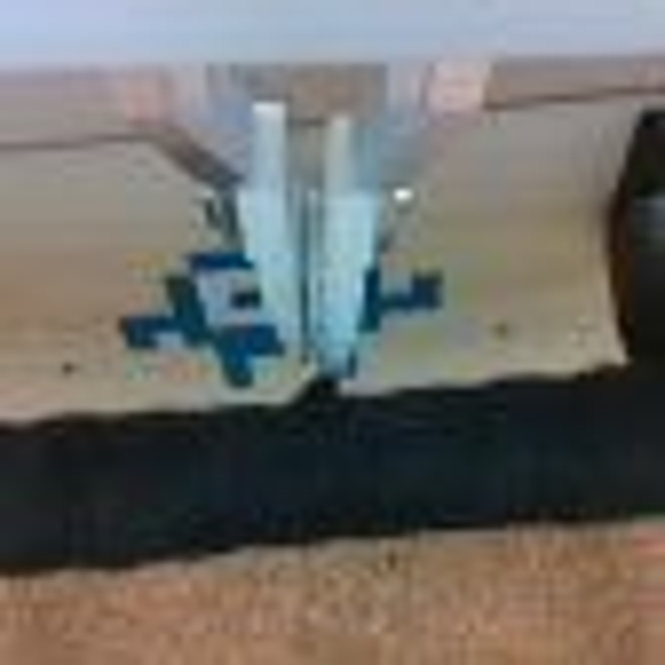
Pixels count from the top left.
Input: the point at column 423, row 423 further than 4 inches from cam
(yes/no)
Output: Yes
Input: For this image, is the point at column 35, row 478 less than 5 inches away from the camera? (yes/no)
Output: No
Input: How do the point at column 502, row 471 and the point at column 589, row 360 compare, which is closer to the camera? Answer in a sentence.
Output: Of the point at column 502, row 471 and the point at column 589, row 360, the camera is closer to the point at column 502, row 471.
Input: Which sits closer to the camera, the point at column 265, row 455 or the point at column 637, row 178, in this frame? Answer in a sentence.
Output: In this photo, of the point at column 265, row 455 and the point at column 637, row 178, the one closer to the camera is the point at column 265, row 455.
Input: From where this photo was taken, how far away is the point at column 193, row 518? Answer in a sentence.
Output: In this image, the depth of the point at column 193, row 518 is roughly 6 inches.
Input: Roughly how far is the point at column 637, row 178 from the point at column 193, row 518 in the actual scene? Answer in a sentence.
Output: The point at column 193, row 518 lies at a distance from the point at column 637, row 178 of about 5 inches.
